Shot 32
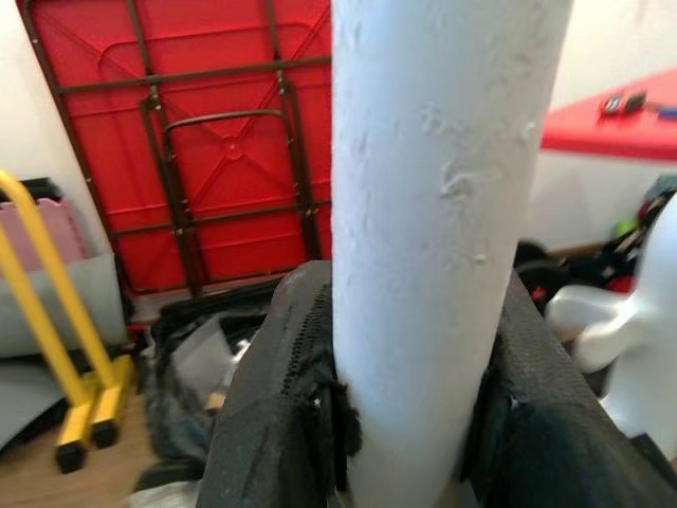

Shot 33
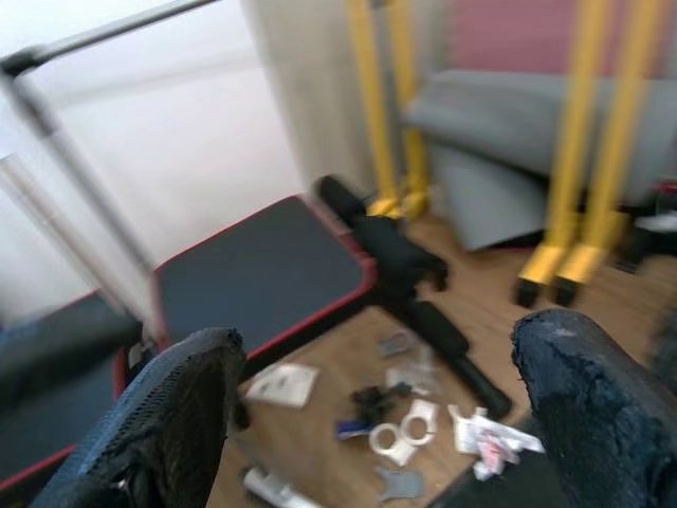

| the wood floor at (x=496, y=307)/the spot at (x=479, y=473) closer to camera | spot at (x=479, y=473) |
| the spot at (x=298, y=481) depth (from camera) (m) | 0.83 |
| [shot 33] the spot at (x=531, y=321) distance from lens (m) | 0.09 |
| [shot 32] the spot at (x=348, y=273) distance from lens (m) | 0.06 |
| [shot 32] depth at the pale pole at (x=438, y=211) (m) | 0.06 |
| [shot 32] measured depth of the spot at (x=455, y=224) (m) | 0.06 |
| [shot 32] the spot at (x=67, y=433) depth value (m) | 1.05 |
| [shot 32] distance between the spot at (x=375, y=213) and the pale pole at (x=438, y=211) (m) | 0.01 |
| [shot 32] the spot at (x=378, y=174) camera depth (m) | 0.06 |
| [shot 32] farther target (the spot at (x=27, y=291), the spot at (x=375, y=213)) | spot at (x=27, y=291) |
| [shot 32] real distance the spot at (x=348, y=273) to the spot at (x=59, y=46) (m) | 1.28 |
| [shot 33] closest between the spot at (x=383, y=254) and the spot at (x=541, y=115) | spot at (x=383, y=254) |
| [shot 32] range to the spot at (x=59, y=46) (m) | 1.03 |
